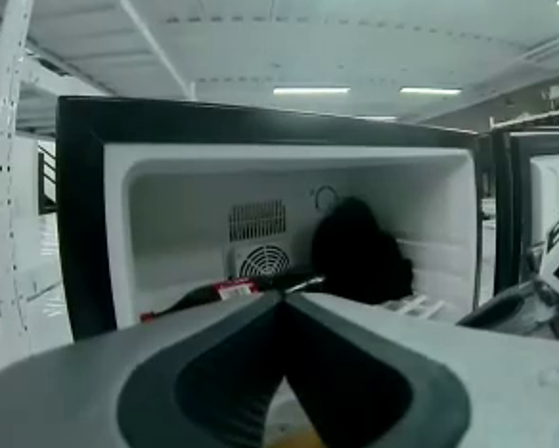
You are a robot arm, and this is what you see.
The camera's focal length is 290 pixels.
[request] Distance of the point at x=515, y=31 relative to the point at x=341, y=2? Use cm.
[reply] I'd say 249.3 centimeters.
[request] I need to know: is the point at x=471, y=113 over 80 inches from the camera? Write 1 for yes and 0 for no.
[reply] 1
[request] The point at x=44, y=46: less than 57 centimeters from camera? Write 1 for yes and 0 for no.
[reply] 0
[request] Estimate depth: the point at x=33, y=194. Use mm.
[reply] The depth is 3071 millimeters.
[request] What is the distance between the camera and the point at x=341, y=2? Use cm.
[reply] I'd say 228.2 centimeters.
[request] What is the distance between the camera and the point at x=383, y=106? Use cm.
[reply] Approximately 458.9 centimeters.
